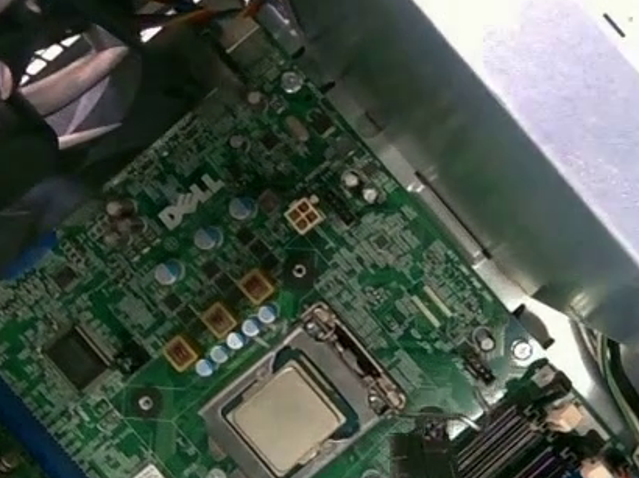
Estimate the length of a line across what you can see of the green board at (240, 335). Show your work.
Actual span ≈ 15.9 cm
Opposite edges: (79, 464), (413, 198)
Span in the image = √((413 - 79)² + (464 - 198)²) = 427 px
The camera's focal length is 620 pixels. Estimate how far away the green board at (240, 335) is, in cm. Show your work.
Depth = focal length · actual span / span in the image = 620 · 15.9 / 427 = 23.1 cm
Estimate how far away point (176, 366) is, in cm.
22.1
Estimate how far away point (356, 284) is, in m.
0.23
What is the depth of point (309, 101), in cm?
23.2
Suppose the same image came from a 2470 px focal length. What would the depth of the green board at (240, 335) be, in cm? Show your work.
Depth = focal length · actual span / span in the image = 2470 · 15.9 / 427 = 92.0 cm
